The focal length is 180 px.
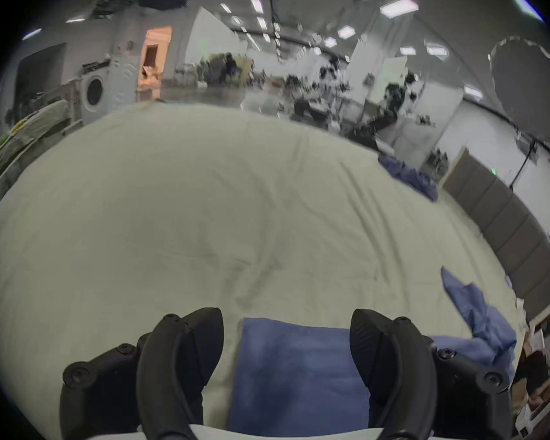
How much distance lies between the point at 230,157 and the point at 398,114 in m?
2.63

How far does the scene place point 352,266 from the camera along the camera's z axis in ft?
0.65

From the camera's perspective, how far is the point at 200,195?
0.22 meters

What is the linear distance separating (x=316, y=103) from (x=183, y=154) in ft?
13.19

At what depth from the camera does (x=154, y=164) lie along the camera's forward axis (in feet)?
0.83

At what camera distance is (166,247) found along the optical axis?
15.6cm

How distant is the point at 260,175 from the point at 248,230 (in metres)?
0.13

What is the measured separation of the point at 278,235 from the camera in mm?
205

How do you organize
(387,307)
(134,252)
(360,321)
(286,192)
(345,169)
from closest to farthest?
(360,321)
(134,252)
(387,307)
(286,192)
(345,169)

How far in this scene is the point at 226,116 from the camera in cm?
55.6

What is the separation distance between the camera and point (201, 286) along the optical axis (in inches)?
5.45

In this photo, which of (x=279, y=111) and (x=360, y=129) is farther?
(x=279, y=111)

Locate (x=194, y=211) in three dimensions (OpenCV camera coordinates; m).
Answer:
(-0.092, -0.011, 0.200)

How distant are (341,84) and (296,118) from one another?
127.7cm

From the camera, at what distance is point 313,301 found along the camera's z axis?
0.501 ft

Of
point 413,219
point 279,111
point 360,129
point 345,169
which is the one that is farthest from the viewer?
point 279,111

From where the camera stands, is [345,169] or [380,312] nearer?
[380,312]

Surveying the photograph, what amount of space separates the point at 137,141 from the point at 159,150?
0.09 m

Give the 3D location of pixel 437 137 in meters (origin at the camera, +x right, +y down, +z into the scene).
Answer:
(2.345, -1.274, 1.818)

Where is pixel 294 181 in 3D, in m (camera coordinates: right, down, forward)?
(0.033, -0.066, 0.310)

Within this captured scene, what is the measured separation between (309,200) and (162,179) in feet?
0.72

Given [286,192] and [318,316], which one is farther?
[286,192]

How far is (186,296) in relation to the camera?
0.13 metres
